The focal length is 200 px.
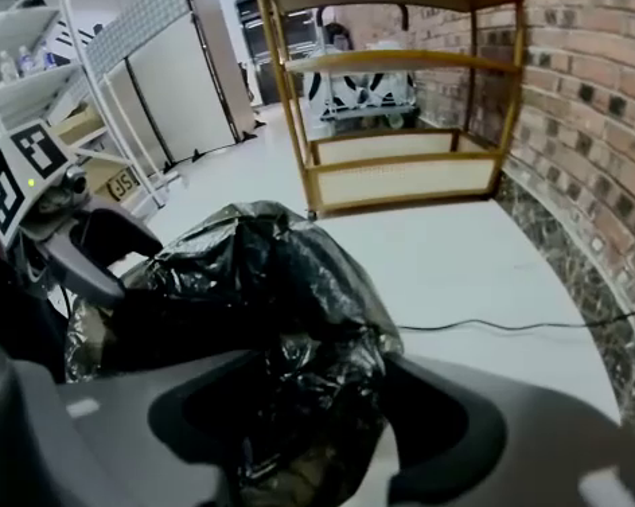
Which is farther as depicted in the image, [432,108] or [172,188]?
[172,188]

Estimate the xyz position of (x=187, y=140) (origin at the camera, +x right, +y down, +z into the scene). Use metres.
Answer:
(-1.358, -1.188, 1.788)

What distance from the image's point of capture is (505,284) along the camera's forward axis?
0.389 metres

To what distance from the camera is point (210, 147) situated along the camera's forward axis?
6.045 ft

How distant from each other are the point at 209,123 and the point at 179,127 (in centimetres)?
36.3

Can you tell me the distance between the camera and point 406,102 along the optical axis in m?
1.075

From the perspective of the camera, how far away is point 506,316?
1.109 feet

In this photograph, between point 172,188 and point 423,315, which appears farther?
point 172,188

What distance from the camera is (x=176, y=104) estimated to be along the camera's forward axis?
1.503 m

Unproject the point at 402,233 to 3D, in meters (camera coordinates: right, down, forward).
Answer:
(0.251, -0.061, 0.572)

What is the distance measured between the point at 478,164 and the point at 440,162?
0.452ft

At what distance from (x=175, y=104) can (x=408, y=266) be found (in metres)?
2.413

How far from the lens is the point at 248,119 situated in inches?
80.57

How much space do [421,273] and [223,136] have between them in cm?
211.9

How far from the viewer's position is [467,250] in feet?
1.582

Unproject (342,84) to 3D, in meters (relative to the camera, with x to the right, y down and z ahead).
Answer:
(0.144, -1.027, 1.029)

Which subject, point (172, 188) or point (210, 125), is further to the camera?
point (210, 125)

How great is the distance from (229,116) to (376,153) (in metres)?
1.638

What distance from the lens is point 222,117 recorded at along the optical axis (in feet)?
5.325

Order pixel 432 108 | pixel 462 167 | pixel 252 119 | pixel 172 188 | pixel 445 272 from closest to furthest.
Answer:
pixel 445 272 → pixel 462 167 → pixel 432 108 → pixel 172 188 → pixel 252 119

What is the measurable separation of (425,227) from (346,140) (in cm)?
45.6

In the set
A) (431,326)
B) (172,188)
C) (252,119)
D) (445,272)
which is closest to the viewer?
(431,326)

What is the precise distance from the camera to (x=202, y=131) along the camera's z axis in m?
1.717
